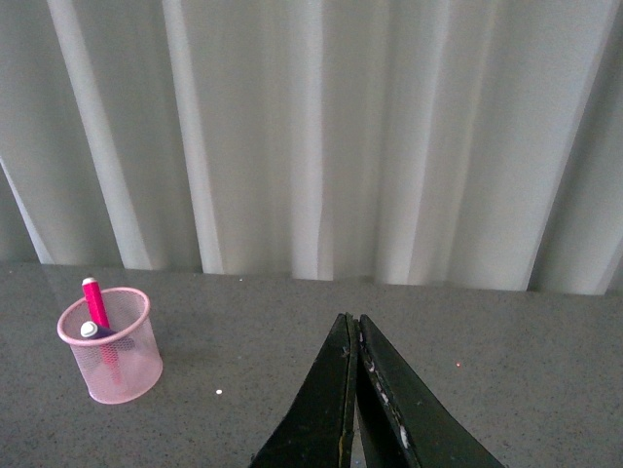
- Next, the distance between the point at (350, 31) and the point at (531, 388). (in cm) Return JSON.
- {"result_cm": 47.2}
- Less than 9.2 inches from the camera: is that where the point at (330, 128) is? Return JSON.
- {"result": false}
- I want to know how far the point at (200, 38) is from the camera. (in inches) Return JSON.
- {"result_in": 18.6}
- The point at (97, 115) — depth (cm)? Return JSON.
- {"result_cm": 51.5}
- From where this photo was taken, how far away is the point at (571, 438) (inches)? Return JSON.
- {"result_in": 15.0}
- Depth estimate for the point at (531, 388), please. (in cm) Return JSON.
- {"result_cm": 43.3}
